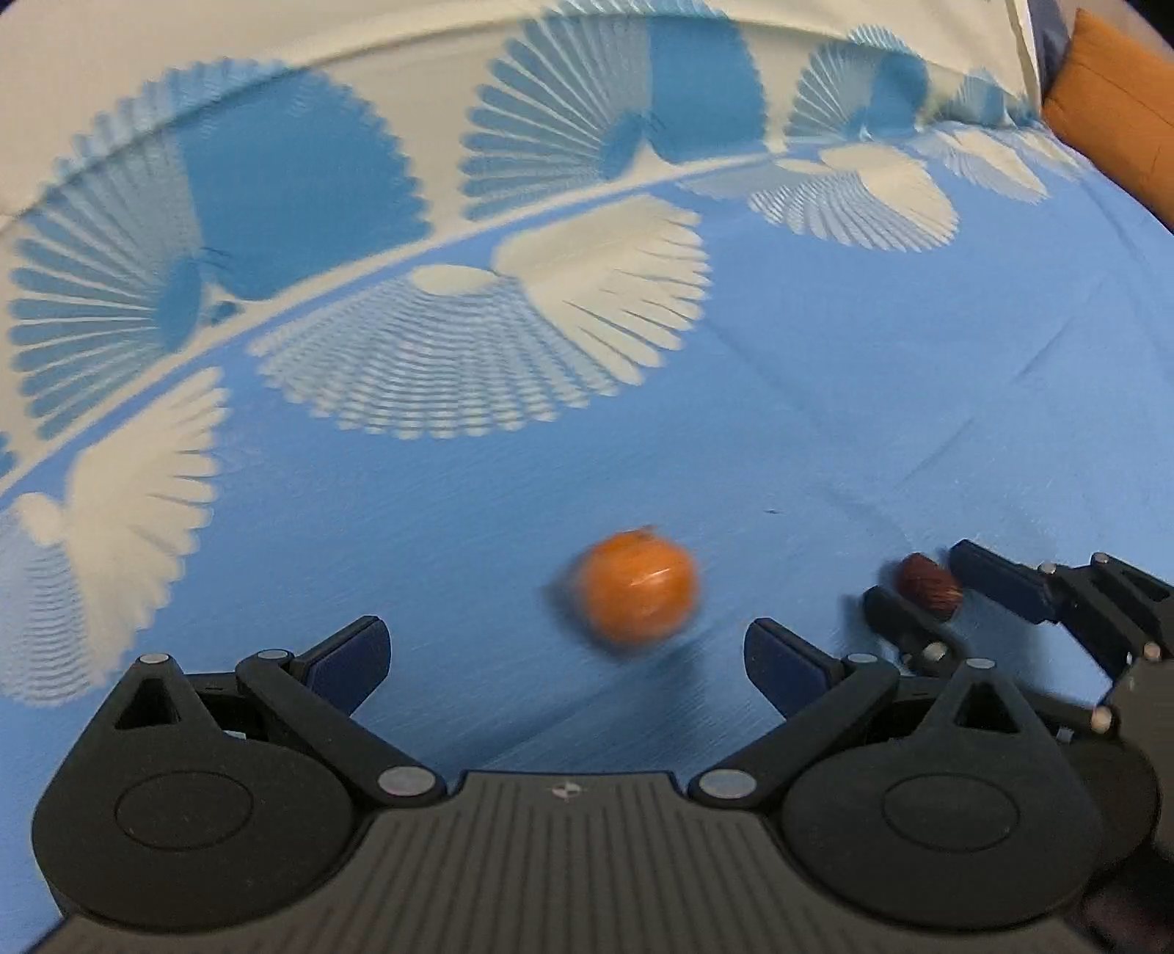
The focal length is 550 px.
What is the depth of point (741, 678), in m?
0.172
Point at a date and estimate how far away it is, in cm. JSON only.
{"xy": [928, 581], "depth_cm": 17.1}
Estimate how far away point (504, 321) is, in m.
0.271
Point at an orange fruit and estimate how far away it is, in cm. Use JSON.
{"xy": [636, 587], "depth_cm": 16.2}
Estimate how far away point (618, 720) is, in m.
0.169
